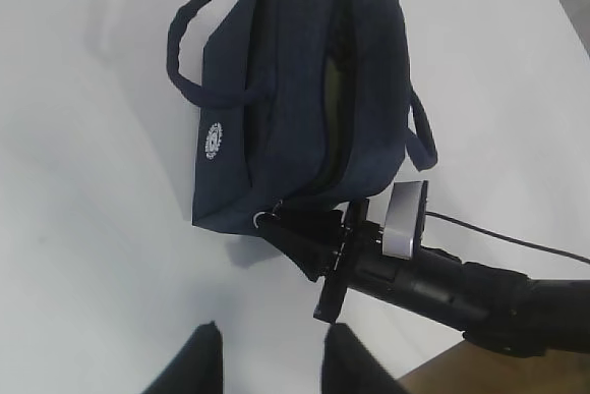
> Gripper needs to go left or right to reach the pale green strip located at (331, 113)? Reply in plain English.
From what I can see, right.
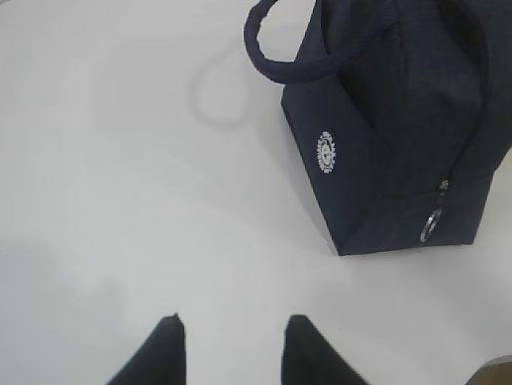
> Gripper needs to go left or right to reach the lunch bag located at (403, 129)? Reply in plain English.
From what I can see, right.
